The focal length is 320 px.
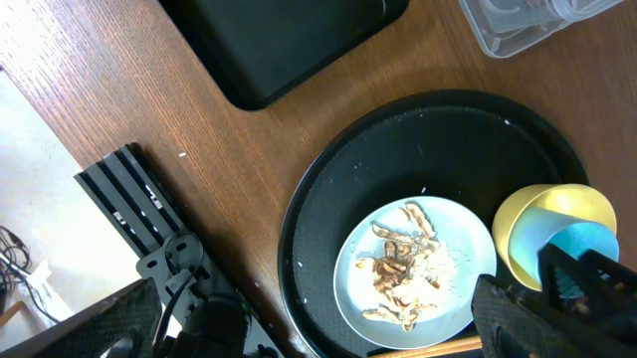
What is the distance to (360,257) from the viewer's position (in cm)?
36.5

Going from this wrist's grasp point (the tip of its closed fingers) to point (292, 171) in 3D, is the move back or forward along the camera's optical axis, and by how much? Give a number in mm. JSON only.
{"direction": "forward", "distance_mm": 249}

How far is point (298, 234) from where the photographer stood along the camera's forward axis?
35.6 cm

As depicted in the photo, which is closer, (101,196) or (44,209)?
(101,196)

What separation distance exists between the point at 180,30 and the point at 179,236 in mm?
195

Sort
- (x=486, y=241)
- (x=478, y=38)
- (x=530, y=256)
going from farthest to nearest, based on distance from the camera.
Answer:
(x=486, y=241), (x=478, y=38), (x=530, y=256)

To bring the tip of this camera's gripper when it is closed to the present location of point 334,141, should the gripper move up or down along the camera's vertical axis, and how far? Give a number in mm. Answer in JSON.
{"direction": "up", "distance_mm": 73}

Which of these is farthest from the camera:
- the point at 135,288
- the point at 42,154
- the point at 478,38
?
the point at 42,154

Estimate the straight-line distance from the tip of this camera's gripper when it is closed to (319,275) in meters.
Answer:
0.284

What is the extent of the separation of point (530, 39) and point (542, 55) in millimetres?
31

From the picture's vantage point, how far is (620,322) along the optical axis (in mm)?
184

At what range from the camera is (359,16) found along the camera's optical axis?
0.317 metres

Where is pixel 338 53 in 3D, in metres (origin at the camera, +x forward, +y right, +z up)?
(0.323, 0.019, 0.127)

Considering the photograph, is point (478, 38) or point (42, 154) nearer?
point (478, 38)

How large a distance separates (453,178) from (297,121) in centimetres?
18.4

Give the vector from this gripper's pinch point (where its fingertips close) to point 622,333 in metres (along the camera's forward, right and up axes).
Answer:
(0.088, 0.174, -0.054)

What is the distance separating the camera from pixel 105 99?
0.312 metres

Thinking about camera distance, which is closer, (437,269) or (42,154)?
(437,269)

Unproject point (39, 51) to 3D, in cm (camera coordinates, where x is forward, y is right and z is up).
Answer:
(29.9, -26.2, 12.1)

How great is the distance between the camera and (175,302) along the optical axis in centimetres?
33.3

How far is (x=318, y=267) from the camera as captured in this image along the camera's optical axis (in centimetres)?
36.6

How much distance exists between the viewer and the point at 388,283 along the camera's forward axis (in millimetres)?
367

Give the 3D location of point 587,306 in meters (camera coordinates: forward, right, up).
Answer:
(0.206, 0.173, -0.082)

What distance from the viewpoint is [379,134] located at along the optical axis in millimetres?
341

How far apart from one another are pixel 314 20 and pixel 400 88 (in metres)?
0.110

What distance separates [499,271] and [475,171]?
0.132 meters

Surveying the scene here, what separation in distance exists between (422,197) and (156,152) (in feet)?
0.919
